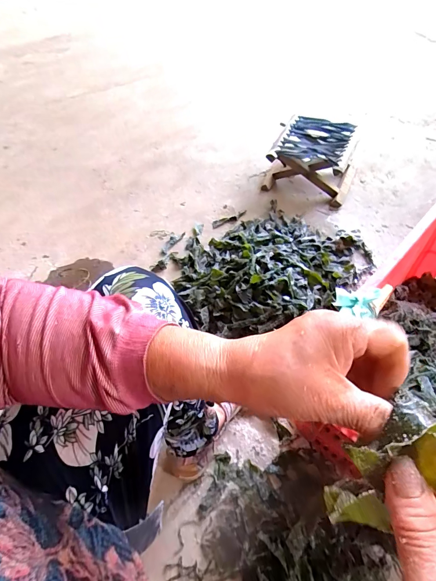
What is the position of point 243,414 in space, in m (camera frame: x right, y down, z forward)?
(0.050, 0.244, 0.642)

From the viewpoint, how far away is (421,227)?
20.16 inches

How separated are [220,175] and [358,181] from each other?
1.502ft

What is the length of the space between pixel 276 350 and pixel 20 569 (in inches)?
7.41

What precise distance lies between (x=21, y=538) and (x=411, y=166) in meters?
1.308

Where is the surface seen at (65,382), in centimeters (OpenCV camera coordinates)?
(-10.1, 6.1, 21.6)

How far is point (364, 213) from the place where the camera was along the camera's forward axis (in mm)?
979

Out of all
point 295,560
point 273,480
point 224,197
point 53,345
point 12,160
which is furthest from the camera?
point 12,160

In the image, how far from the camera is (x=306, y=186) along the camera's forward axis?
105.2 cm

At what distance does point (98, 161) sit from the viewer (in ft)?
4.259

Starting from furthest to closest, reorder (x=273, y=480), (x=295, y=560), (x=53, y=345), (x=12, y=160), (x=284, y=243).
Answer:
(x=12, y=160) > (x=284, y=243) > (x=273, y=480) > (x=295, y=560) > (x=53, y=345)

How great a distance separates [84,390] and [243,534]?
1.497 ft

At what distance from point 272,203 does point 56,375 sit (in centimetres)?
90.3

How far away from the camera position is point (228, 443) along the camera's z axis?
61.3cm

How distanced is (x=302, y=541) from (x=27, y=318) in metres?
0.511

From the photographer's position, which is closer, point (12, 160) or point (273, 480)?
point (273, 480)

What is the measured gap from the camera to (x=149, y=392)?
217mm

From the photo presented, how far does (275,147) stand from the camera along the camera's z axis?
0.965 meters

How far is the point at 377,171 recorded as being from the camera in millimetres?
1108

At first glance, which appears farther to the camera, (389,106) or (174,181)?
(389,106)

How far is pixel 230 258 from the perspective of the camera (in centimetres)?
80.3

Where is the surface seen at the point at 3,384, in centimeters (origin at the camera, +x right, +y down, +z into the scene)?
(-15.4, 6.8, 23.5)

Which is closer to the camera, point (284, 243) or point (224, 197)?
point (284, 243)
